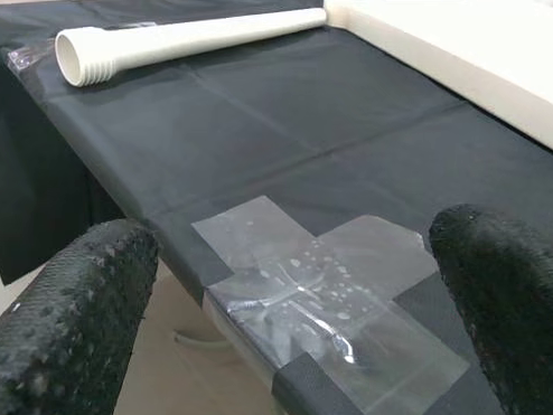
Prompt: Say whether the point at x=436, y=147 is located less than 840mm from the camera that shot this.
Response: yes

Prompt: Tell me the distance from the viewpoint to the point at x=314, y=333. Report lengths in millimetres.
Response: 213mm

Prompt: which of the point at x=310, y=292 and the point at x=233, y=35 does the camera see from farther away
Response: the point at x=233, y=35

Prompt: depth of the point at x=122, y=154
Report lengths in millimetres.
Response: 325mm

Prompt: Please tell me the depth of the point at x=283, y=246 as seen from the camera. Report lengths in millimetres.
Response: 259mm

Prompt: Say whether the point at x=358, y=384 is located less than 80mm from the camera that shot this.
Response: no

